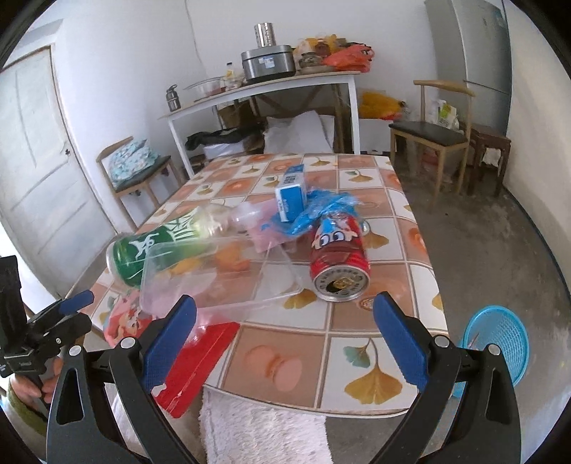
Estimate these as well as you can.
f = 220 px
Prompt: Tell me the distance between the red can at (339,257) and the tiled table at (357,357). Round it. Tell me briefly.
Response: 0.10 m or so.

Prompt: Depth of the white side table at (268,89) from the viewer? Round it. Answer in a sentence.
Response: It's roughly 0.90 m from the lens.

Prompt: camera to the blue wrapper at (321,211) distance pls
Round it. Tell me briefly.
Response: Close to 0.26 m.

Prompt: What's the straight distance from the white side table at (268,89) over to the blue-white carton at (291,193)? Round it. Tell me briefly.
Response: Best guess: 0.91 m.

Prompt: Let me know the depth of the spot at (325,105). Round it. Answer in a sentence.
Response: It's 1.78 m away.

Prompt: does the camera sit more than 0.3 m from the red can at (339,257)
(yes/no)
Response: no

Prompt: Checking: how far is the spot at (443,337) from my camera right now? Round it. Tell me briefly.
Response: Roughly 0.06 m.

